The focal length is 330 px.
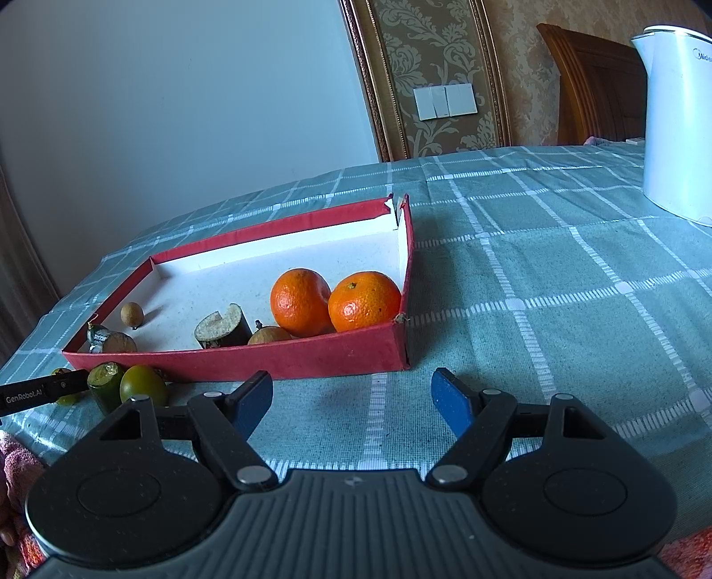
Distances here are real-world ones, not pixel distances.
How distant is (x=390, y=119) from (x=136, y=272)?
0.673 meters

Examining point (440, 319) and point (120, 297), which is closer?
point (440, 319)

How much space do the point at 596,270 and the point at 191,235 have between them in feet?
1.832

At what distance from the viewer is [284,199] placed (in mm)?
546

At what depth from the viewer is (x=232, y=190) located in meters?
0.847

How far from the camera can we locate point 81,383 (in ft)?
0.595

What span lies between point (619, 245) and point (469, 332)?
176 mm

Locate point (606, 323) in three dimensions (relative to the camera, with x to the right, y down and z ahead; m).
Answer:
(0.153, 0.015, 0.158)

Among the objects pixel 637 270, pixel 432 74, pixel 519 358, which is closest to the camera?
pixel 519 358

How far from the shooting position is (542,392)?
13.8 cm

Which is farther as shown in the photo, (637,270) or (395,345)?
(637,270)

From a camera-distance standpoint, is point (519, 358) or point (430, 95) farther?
point (430, 95)

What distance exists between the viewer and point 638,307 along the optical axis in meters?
0.157

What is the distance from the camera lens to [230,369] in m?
0.183

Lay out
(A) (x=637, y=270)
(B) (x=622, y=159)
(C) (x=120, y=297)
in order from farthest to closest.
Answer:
1. (B) (x=622, y=159)
2. (C) (x=120, y=297)
3. (A) (x=637, y=270)

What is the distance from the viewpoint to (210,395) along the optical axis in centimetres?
9.0

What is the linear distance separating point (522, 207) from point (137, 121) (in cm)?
96.3

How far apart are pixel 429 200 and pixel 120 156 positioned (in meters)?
0.898

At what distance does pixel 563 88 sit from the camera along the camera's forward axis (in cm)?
71.0

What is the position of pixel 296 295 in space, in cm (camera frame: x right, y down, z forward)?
(-3.3, -0.1, 19.5)

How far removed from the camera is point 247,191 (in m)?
0.852

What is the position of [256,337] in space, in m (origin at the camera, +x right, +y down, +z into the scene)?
(-0.056, 0.023, 0.186)
